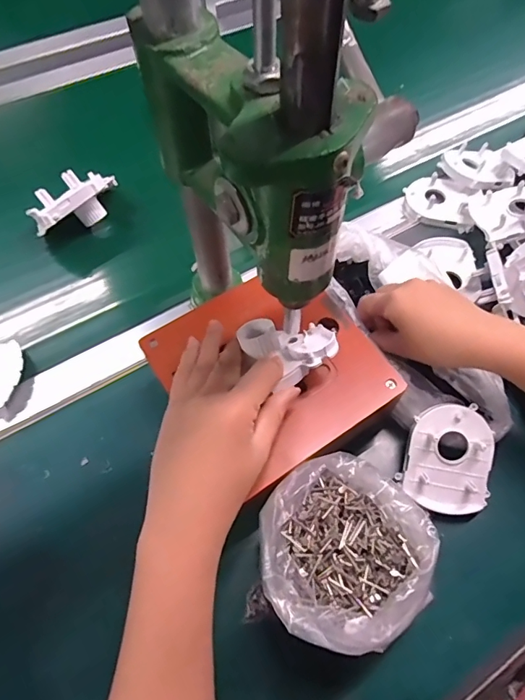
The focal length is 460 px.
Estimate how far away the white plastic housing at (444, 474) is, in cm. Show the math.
Edges: (448, 403), (448, 515)
Actual span ~ 8.9 cm
Span in the image = 515 - 403 = 112 px
Depth = focal length * actual span / span in the image = 460 * 8.9 / 112 = 36.6 cm
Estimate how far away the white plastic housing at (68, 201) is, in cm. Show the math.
Edges: (37, 198), (117, 183)
Actual span ~ 8.5 cm
Span in the image = sqrt((117 - 37)**2 + (198 - 183)**2) = 81 px
Depth = focal length * actual span / span in the image = 460 * 8.5 / 81 = 48.3 cm
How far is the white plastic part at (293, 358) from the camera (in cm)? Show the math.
Edges: (240, 348), (339, 348)
Actual span ~ 7.1 cm
Span in the image = 339 - 240 = 99 px
Depth = focal length * actual span / span in the image = 460 * 7.1 / 99 = 33.0 cm
